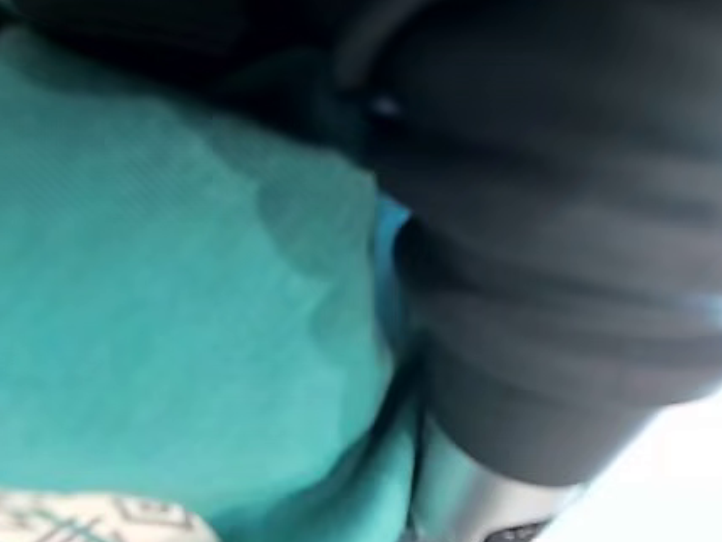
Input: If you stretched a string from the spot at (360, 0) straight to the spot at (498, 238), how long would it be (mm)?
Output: 35
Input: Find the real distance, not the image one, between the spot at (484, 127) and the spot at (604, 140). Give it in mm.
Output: 14
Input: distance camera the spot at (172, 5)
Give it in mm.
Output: 70
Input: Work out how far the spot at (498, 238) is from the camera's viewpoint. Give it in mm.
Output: 73
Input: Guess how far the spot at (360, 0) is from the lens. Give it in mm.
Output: 67
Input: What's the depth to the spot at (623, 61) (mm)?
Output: 68
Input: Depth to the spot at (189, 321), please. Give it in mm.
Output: 79
